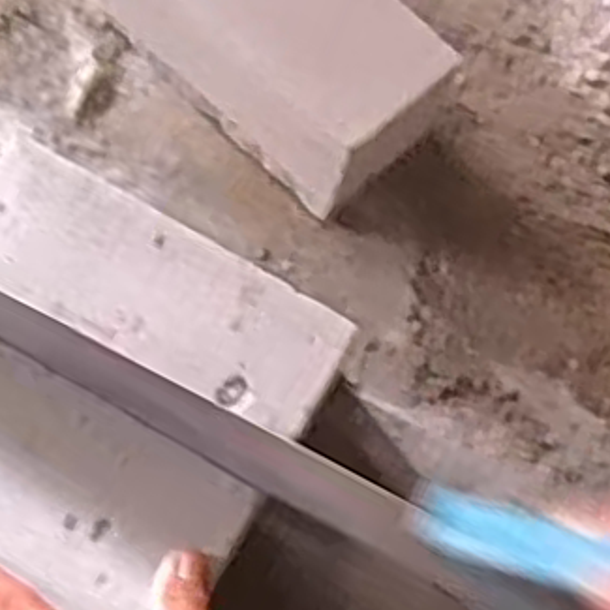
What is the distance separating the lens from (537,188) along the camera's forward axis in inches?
25.65

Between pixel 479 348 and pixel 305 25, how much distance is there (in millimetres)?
195

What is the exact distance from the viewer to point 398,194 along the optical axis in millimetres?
639

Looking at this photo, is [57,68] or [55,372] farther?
[57,68]

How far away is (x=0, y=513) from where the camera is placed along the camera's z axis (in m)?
0.493

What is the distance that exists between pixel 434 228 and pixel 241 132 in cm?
12.0

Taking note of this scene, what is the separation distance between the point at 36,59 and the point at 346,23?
18.9cm

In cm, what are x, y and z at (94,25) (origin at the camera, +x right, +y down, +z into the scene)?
(-12.4, -16.6, 65.8)

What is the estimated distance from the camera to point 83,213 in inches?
21.29

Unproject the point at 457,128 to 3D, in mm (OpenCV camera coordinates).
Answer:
(88, -102, 659)

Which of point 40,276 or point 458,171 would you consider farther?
point 458,171

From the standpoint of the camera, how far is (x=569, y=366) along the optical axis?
0.615m

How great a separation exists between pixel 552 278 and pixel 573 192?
0.180 feet

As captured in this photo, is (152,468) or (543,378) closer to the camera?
(152,468)

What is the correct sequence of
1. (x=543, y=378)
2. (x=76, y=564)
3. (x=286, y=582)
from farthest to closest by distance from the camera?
(x=543, y=378) > (x=286, y=582) > (x=76, y=564)

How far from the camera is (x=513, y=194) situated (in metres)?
0.650

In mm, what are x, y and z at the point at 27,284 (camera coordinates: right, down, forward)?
(-131, -10, 527)

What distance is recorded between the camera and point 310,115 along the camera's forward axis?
0.567 meters

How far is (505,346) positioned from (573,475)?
7.5 cm

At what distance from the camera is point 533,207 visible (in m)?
0.649

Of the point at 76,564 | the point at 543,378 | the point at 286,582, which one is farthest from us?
the point at 543,378

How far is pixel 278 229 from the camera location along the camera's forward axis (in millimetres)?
627

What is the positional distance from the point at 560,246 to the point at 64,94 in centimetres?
29.5
